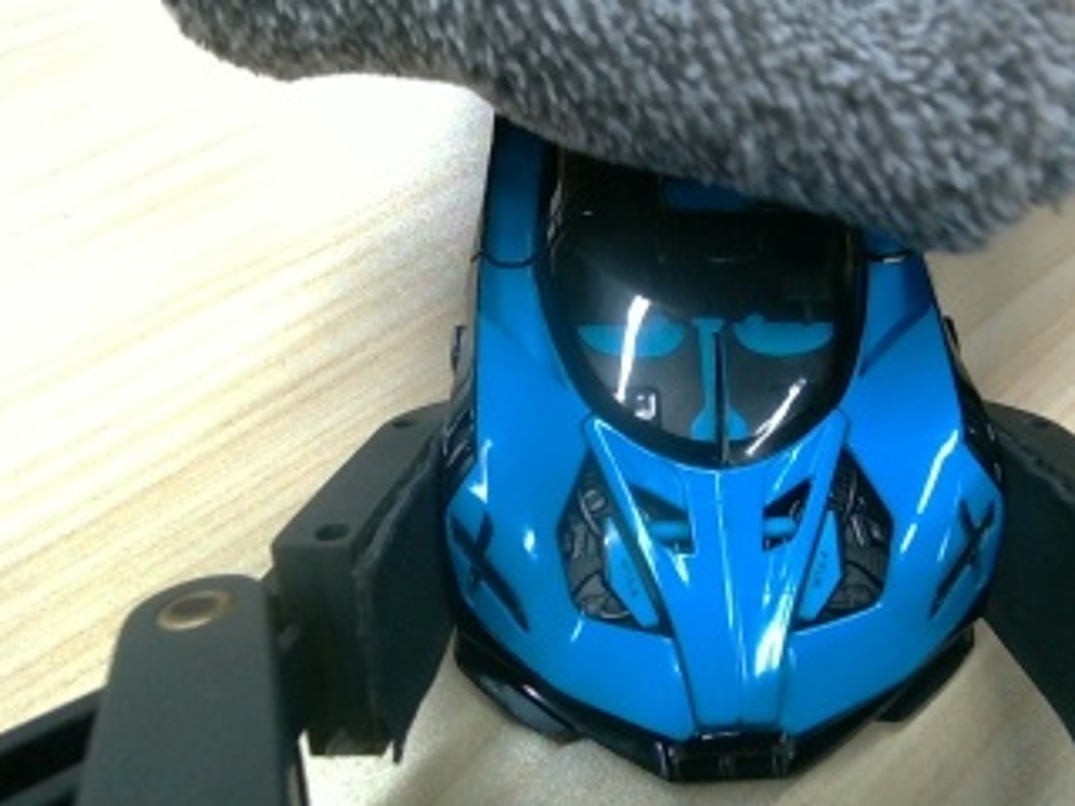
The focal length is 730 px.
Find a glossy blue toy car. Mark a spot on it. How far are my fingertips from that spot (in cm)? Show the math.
Where the fingertips would meet: at (704, 452), depth ≈ 11.4 cm
Glossy blue toy car: at (723, 475), depth ≈ 7.5 cm
Forward = object depth - fingertip depth = 7.5 - 11.4 = -3.9 cm
Right of the fingertips ≈ -0.1 cm
Down from the fingertips ≈ 0.0 cm
Straight-line distance = √(forward² + right² + down²) = √((-3.9)² + (-0.1)² + 0.0²) = 3.9 cm
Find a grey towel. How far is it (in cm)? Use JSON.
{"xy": [905, 115], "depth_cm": 6.7}
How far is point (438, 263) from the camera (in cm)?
13.4
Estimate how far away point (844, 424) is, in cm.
7.8
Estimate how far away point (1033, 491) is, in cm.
7.4
